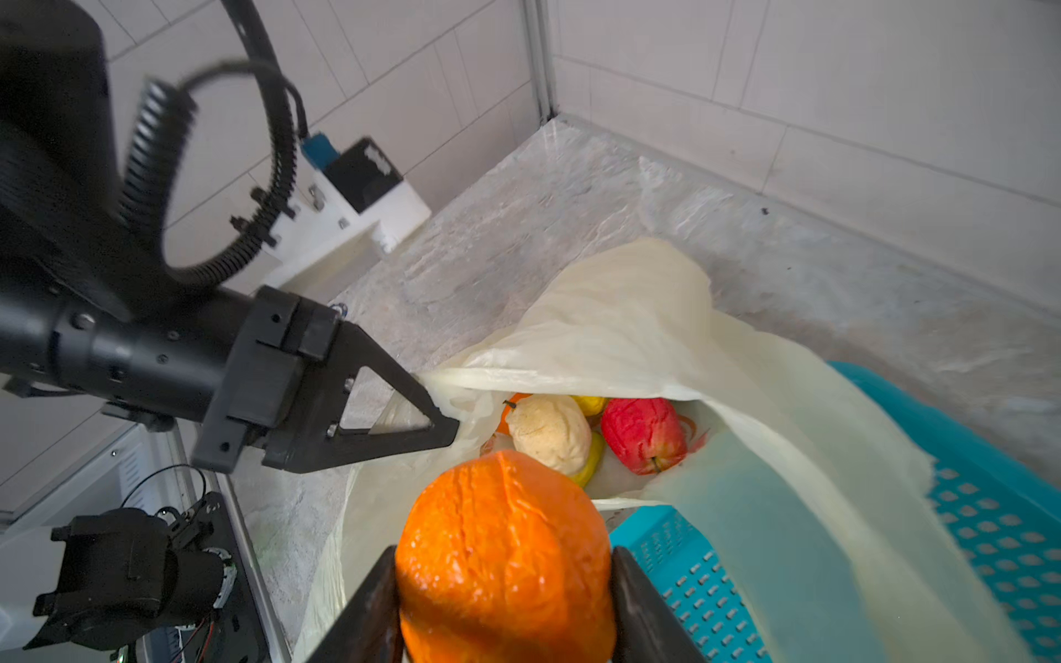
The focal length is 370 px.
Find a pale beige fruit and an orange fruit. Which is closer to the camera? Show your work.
Pale beige fruit: pixel (549, 430), depth ≈ 32.3 cm
Orange fruit: pixel (504, 539), depth ≈ 7.7 cm
Depths: 7.7 < 32.3
Answer: orange fruit
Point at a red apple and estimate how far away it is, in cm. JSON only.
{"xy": [642, 432], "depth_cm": 32.8}
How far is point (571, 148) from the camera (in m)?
0.616
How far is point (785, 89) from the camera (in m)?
0.403
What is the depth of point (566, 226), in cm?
53.6
